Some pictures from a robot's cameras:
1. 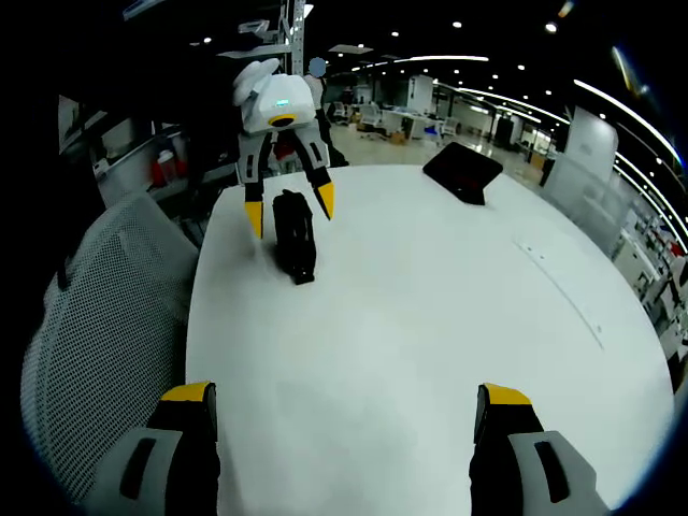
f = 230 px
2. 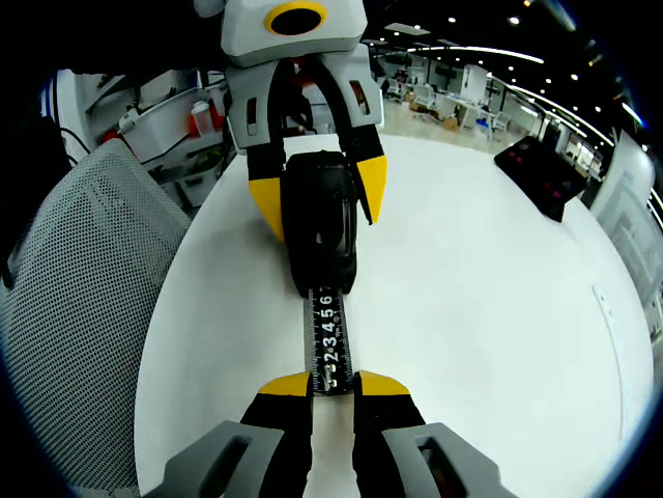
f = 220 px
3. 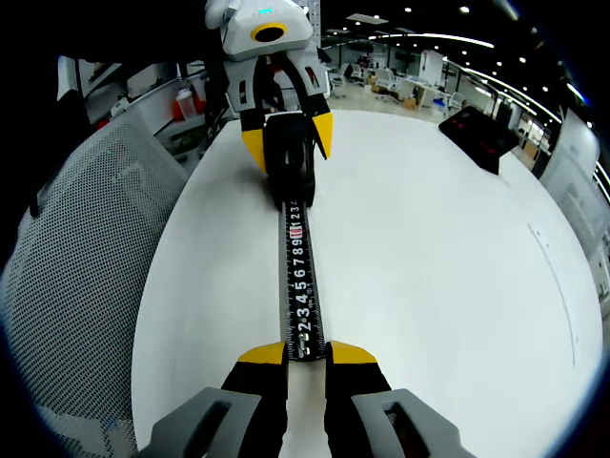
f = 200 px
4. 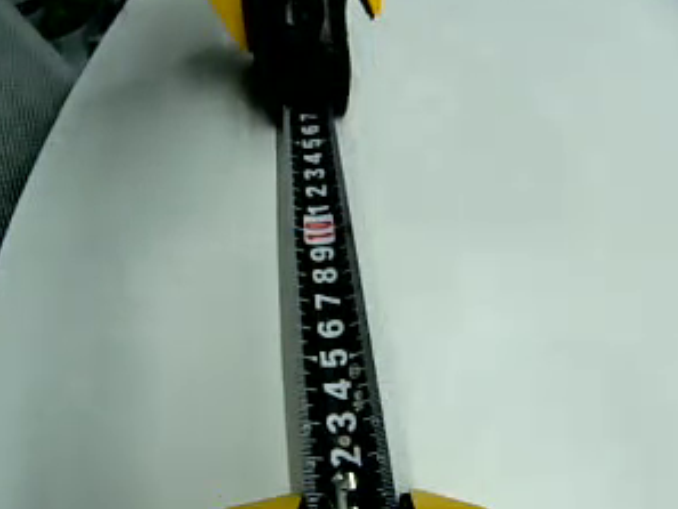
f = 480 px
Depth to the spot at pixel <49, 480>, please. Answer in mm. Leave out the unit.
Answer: 130
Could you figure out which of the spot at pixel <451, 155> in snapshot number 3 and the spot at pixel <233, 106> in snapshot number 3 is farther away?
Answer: spot at pixel <451, 155> in snapshot number 3
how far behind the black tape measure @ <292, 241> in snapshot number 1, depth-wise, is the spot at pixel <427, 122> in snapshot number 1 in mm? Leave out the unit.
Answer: 3269
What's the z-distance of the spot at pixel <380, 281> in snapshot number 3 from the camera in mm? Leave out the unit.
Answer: 155
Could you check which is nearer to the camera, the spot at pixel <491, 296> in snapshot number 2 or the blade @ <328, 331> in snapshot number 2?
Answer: blade @ <328, 331> in snapshot number 2
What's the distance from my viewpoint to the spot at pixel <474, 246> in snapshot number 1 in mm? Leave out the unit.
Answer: 342
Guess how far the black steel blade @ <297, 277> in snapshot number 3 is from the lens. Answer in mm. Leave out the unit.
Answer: 146
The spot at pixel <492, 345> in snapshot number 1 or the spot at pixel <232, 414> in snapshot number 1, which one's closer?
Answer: spot at pixel <232, 414> in snapshot number 1
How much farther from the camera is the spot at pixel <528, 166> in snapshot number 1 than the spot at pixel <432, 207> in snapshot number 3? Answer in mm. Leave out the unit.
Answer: 3267
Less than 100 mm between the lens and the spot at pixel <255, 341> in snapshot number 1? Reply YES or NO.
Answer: NO.
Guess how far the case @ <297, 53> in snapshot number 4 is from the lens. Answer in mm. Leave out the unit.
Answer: 204
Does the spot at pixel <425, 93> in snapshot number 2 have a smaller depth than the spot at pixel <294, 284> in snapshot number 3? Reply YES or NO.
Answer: NO.
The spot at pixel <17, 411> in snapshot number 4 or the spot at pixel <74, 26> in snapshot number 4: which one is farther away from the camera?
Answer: spot at pixel <74, 26> in snapshot number 4
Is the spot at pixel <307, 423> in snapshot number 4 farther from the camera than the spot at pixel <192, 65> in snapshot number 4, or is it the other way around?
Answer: spot at pixel <192, 65> in snapshot number 4
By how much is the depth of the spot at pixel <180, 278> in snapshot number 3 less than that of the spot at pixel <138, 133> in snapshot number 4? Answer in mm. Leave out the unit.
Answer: 78
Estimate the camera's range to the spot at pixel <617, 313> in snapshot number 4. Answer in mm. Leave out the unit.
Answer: 156
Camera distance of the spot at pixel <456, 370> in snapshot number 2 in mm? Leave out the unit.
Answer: 123
